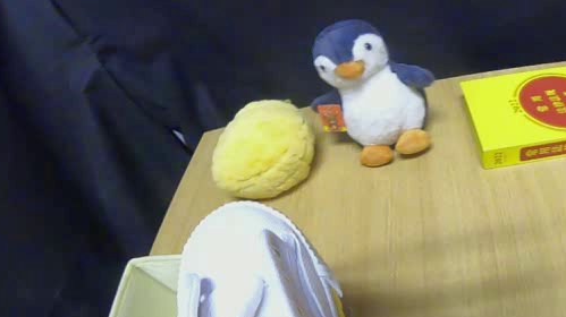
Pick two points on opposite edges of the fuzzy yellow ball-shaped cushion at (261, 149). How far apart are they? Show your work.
Real size ≈ 15.2 cm
Endpoints: (213, 147), (314, 152)
Size in pixels = sqrt((314 - 213)^2 + (152 - 147)^2) = 101 px
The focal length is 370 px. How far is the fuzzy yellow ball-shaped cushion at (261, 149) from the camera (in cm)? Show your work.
Distance = focal length * real size / size in pixels = 370 * 15.2 / 101 = 55.7 cm
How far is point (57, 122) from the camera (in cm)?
79.3
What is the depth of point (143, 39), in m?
0.821
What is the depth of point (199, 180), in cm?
70.4
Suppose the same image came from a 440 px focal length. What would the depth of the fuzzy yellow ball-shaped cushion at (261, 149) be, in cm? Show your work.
Distance = focal length * real size / size in pixels = 440 * 15.2 / 101 = 66.2 cm
